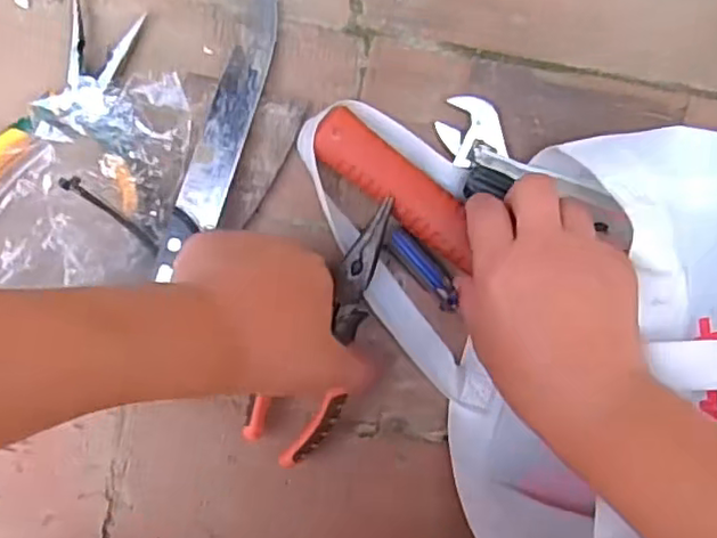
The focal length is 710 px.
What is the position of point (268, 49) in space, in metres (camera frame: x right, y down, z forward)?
(-0.051, -0.128, 0.424)

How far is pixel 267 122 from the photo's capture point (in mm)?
425

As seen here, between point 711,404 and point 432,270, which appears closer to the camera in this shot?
point 711,404

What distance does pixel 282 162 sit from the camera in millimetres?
429

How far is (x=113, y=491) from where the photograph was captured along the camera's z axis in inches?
17.74

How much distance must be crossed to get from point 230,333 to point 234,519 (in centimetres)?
18.7

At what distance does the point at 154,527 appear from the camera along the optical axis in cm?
44.8

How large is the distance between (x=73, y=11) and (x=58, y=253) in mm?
148

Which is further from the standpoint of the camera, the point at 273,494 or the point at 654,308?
the point at 273,494

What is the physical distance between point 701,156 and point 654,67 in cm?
8.0

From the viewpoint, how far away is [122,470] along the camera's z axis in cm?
44.9

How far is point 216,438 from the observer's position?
44.2 cm

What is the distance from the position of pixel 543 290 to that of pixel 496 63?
16.4 centimetres

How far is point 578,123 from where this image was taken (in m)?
0.416

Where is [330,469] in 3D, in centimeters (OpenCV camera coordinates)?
(-1.6, 12.0, 43.2)

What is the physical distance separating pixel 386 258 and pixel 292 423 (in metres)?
0.116

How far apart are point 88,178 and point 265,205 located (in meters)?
0.097

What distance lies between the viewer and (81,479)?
0.451 m

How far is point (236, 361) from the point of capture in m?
0.307

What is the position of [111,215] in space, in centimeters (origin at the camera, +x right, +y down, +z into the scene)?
(-13.2, -2.9, 40.0)

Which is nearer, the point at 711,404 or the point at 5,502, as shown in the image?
the point at 711,404
